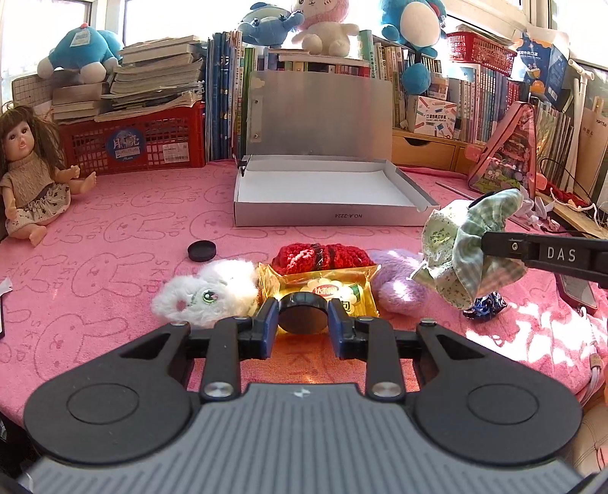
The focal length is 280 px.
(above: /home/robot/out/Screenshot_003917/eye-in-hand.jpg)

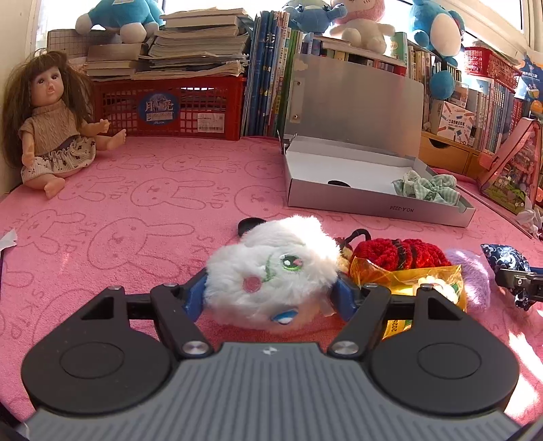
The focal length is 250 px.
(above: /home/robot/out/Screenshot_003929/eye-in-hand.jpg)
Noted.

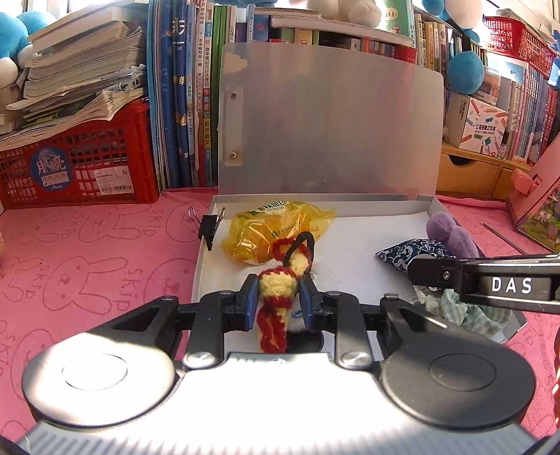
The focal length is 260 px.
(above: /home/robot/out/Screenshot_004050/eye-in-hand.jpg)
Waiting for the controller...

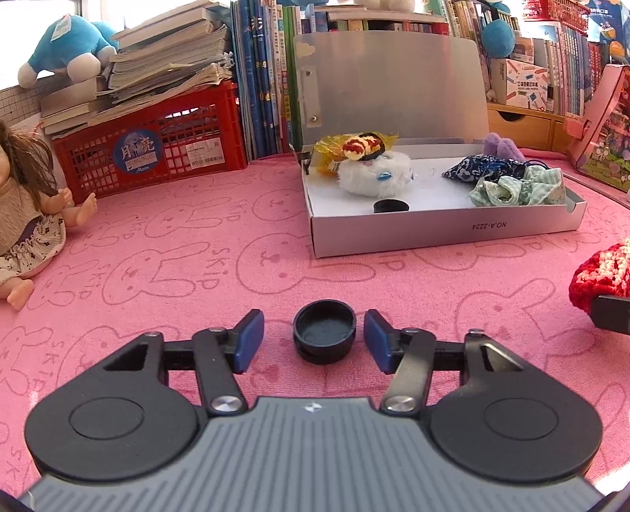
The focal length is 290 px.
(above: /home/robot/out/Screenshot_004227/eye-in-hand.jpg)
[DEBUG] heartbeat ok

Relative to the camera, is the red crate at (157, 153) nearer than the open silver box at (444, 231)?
no
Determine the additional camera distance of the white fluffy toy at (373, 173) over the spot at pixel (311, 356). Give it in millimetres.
~138mm
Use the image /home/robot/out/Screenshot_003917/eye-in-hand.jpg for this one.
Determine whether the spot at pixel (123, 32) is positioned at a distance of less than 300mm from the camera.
no
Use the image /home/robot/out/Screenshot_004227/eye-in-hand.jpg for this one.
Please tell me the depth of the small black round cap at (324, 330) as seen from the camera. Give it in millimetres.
~153mm
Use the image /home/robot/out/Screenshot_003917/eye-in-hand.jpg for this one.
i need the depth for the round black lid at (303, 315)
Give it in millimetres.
~152mm
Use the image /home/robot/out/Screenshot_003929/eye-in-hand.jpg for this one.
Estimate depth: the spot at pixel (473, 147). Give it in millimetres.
~521mm
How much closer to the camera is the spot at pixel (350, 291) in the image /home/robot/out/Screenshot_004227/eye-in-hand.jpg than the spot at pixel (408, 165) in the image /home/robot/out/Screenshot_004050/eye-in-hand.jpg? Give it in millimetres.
142mm
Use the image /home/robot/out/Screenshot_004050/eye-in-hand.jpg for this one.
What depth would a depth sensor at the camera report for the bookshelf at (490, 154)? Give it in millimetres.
~364mm
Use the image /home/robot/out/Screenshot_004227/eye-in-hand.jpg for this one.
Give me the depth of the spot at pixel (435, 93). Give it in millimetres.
~399mm
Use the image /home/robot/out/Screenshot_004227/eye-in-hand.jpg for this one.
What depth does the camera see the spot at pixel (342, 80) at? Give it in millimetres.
~394mm
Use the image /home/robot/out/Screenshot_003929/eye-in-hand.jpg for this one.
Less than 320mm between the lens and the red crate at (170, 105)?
no
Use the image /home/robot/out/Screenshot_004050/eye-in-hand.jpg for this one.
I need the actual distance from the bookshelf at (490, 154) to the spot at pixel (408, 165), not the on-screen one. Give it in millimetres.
~222mm
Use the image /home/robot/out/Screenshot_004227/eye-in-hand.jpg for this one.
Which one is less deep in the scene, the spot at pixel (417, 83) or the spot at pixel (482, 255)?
the spot at pixel (482, 255)
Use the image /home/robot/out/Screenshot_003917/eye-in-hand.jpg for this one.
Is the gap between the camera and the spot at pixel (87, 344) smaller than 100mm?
no
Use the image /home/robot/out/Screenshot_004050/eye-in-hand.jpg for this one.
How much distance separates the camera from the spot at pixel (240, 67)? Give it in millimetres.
~274mm
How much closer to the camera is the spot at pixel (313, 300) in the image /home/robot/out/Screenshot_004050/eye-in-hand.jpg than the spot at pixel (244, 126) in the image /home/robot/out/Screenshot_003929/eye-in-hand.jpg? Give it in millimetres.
413mm
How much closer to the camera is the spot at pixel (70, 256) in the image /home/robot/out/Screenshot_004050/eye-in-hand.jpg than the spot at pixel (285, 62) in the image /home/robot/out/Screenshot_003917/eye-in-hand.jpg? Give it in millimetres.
295mm
